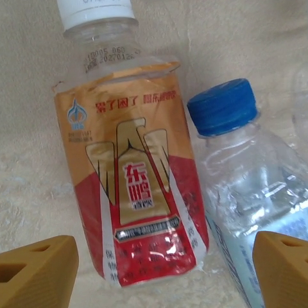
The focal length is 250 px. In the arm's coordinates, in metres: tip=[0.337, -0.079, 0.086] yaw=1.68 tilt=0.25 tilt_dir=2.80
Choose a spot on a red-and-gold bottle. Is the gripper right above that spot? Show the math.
Red-and-gold bottle: at (134, 192)
Going straight down, the gripper lands at: (160, 228)
Gap right in the picture ≈ -0.010 m
Gap up in the picture ≈ 0.016 m
Picture right, in the arm's axes = (cos(yaw), sin(yaw)) = (cos(1.68), sin(1.68)) = (-0.109, 0.994)
Picture up, in the arm's axes = (-sin(yaw), cos(yaw)) = (-0.994, -0.109)
Move = gap right · picture right + gap up · picture up = -0.010 · (-0.109, 0.994) + 0.016 · (-0.994, -0.109) = (-0.015, -0.012) m
New position = tip + move = (0.337, -0.079) + (-0.015, -0.012) = (0.322, -0.091) m
Length of the move = √((-0.015)² + (-0.012)²) = 0.019 m
Lined up (within 0.02 m)? 0.019 < 0.02, so yes
